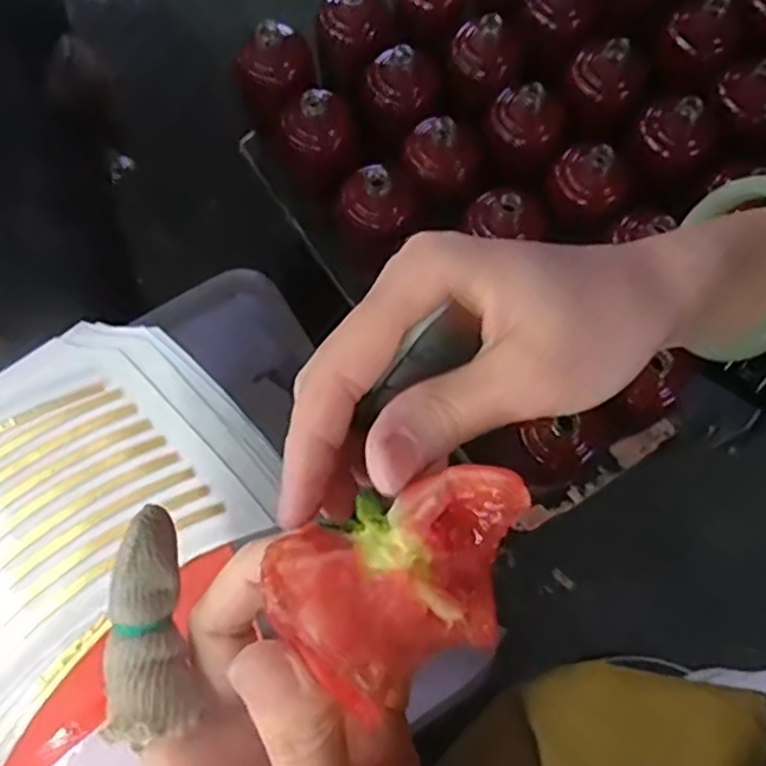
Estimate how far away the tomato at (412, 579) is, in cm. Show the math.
Edge pixels: (287, 646), (527, 488)
True size ≈ 7.5 cm
Size in the image = sqrt((527 - 287)^2 + (646 - 488)^2) = 287 px
Focal length ≈ 720 px
Depth = focal length * true size / size in the image = 720 * 7.5 / 287 = 18.8 cm
